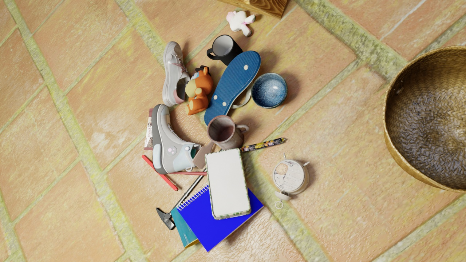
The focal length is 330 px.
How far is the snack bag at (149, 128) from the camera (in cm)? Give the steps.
Edges: (149, 109), (149, 150)
True size parallel to the image plane ≈ 15.1 cm
Size in the image = 150 - 109 = 41 px
Distance from the camera = focal length · true size / size in the image = 330 · 15.1 / 41 = 121.5 cm
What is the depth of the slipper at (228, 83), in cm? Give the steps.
Edges: (245, 51), (207, 125)
True size parallel to the image plane ≈ 27.3 cm
Size in the image = √((245 - 207)² + (125 - 51)²) = 83 px
Distance from the camera = focal length · true size / size in the image = 330 · 27.3 / 83 = 108.5 cm
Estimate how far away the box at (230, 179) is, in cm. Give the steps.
Edges: (220, 151), (232, 217)
True size parallel to the image plane ≈ 20.3 cm
Size in the image = √((232 - 220)² + (217 - 151)²) = 67 px
Distance from the camera = focal length · true size / size in the image = 330 · 20.3 / 67 = 100.0 cm
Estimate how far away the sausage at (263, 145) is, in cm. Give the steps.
Edges: (240, 150), (286, 139)
True size parallel to the image plane ≈ 14.6 cm
Size in the image = √((286 - 240)² + (150 - 139)²) = 47 px
Distance from the camera = focal length · true size / size in the image = 330 · 14.6 / 47 = 102.5 cm
